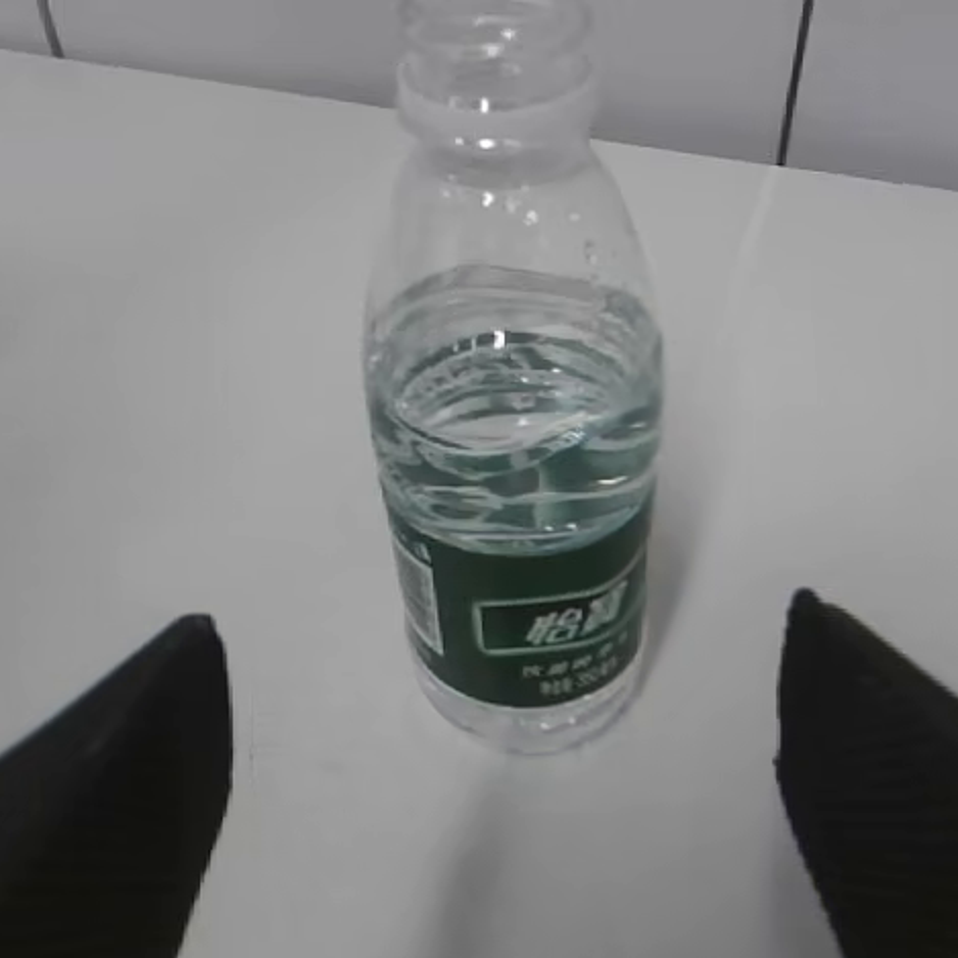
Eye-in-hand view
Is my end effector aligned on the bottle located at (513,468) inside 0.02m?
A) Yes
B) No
A
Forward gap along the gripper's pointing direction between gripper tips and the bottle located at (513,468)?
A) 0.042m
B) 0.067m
B
